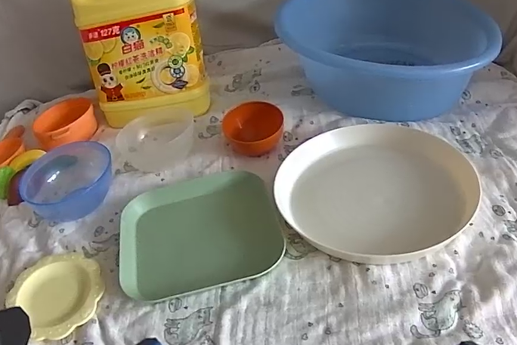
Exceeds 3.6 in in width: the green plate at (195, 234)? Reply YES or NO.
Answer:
YES
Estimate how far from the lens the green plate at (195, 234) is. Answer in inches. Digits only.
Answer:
15.3
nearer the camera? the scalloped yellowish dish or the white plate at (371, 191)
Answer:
scalloped yellowish dish
